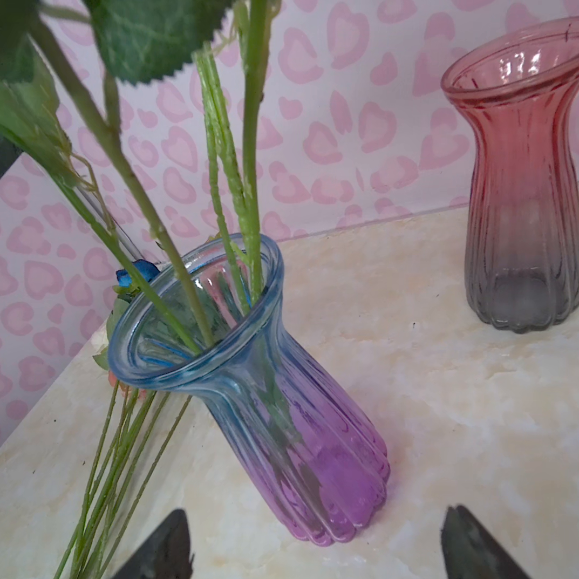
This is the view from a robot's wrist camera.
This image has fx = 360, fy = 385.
**Horizontally in the frame, is the hand to the right or left of the red vase near <510, 87>?
Options: left | right**
left

**If the purple vase near <308, 447> stays put, which way does the red vase near <510, 87> go to reach it, right or left?
Options: right | left**
left

**in the photo, does the purple vase near <308, 447> have to go down or up to get to the red vase near <510, 87>?
Options: up | down**
up

